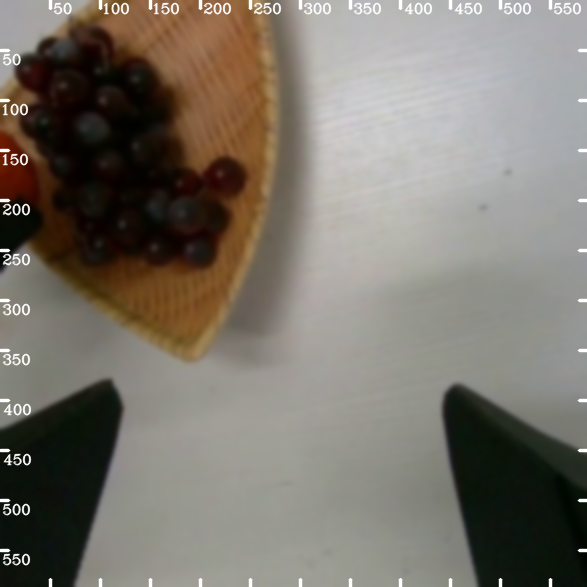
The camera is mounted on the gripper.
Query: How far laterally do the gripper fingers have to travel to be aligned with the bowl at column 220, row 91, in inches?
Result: It's 1.7 in left.
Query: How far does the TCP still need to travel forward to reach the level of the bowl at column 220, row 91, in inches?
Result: Around 9.2 in forward.
